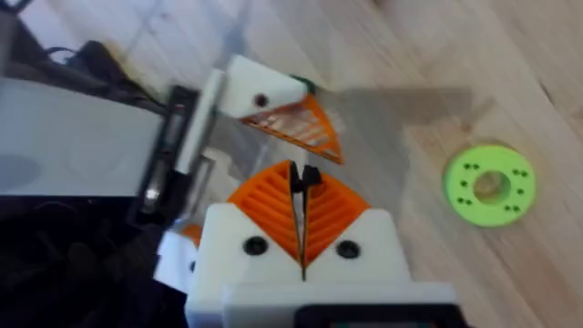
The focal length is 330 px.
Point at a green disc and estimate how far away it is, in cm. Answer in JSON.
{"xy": [495, 210], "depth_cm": 36.0}
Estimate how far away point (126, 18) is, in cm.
40.2
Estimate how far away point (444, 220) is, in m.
0.390
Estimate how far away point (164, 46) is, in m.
0.402
